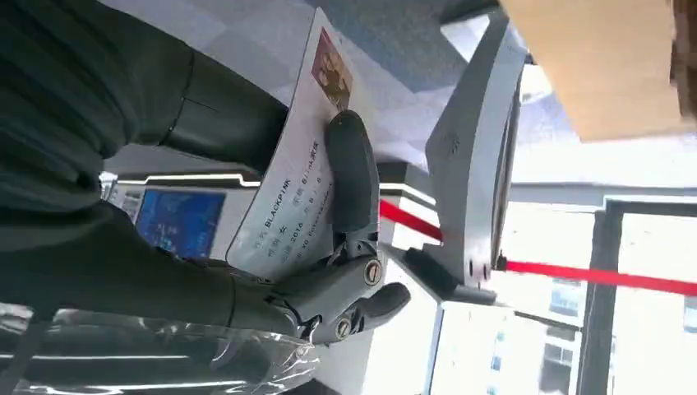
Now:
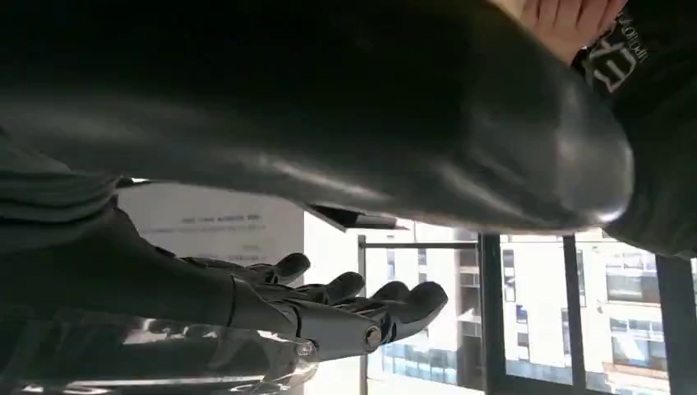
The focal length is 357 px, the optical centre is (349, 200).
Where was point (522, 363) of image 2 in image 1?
out of view
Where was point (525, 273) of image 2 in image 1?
[643, 380]
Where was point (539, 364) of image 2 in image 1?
out of view
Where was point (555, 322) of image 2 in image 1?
out of view
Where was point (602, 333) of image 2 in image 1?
out of view
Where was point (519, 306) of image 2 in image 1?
out of view
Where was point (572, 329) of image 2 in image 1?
out of view
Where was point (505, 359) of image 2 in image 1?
out of view
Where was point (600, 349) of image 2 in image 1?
out of view
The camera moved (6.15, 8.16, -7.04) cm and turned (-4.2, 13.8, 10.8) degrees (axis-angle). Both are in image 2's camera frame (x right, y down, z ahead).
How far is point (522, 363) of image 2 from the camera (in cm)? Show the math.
Same point in image 1: out of view, so can't triangulate
Depth ≈ 304.0 cm
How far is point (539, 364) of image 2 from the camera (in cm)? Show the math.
Same point in image 1: out of view, so can't triangulate
Depth ≈ 298.2 cm
